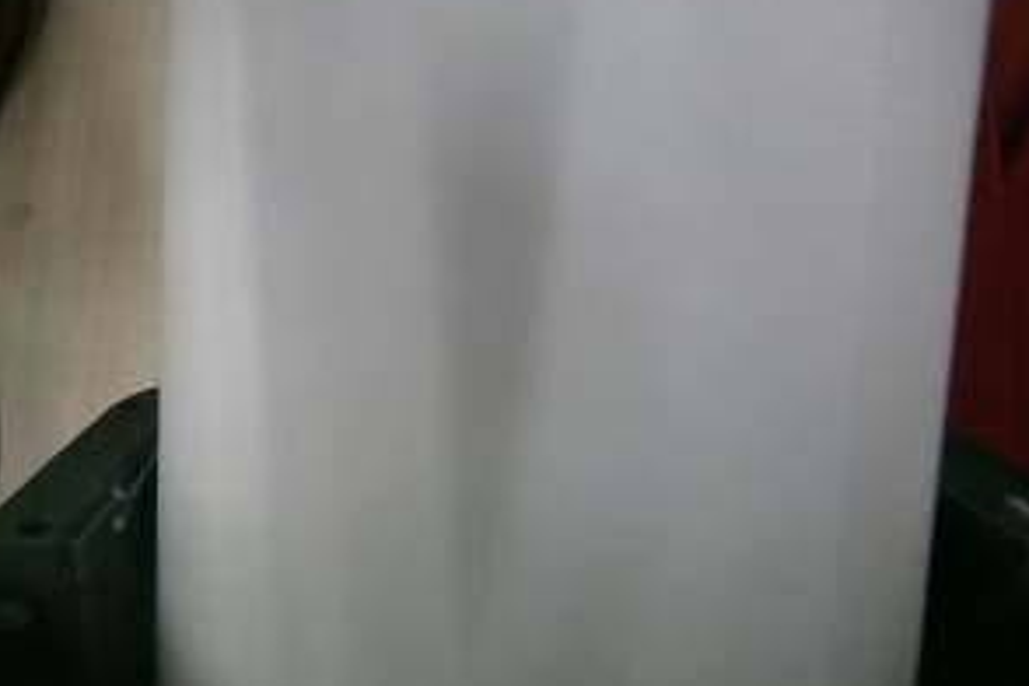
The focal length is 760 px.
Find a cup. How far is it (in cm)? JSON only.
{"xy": [565, 302], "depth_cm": 5.0}
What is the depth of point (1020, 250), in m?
0.195
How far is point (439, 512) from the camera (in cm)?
5.3
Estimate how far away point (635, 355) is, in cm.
5.0
